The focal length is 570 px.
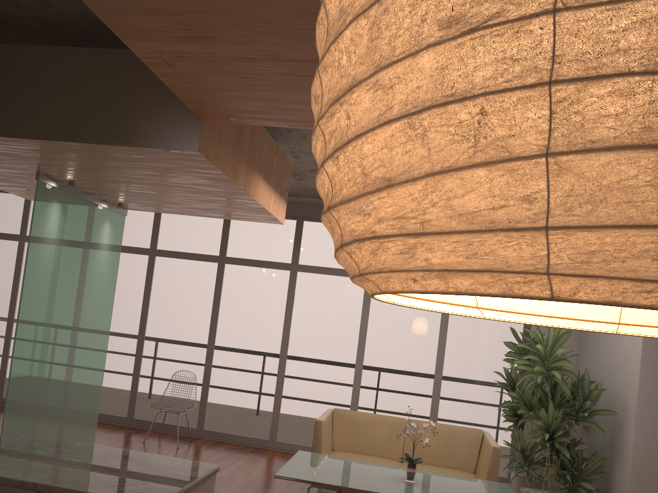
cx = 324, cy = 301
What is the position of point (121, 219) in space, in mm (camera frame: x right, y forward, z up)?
(-1971, 5505, 800)

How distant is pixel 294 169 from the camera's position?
6264 millimetres

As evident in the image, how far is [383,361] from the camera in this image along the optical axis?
7353mm

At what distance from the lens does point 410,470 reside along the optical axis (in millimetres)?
4552

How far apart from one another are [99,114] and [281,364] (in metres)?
4.71

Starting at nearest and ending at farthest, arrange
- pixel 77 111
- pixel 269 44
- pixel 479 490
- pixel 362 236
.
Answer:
pixel 362 236 < pixel 269 44 < pixel 77 111 < pixel 479 490

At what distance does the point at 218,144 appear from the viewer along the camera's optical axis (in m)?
3.49

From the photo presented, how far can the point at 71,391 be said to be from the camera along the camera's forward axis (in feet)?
16.4

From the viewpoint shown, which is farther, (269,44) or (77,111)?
(77,111)

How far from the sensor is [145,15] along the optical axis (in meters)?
2.10

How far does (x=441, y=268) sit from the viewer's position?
27cm

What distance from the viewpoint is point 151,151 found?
3314 mm

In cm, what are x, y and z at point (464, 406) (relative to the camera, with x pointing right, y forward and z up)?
(177, 716, -132)

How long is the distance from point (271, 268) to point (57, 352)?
3392 mm

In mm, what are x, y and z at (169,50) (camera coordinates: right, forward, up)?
(-645, 2365, 1048)

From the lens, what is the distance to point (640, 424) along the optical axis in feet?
10.2

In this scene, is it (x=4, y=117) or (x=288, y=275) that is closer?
(x=4, y=117)

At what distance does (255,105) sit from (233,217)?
245 cm

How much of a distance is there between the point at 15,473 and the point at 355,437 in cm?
398

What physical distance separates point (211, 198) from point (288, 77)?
7.10 ft

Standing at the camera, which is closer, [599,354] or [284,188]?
[284,188]

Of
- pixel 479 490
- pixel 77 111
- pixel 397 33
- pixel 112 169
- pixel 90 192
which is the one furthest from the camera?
pixel 90 192

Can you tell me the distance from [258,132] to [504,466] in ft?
16.8
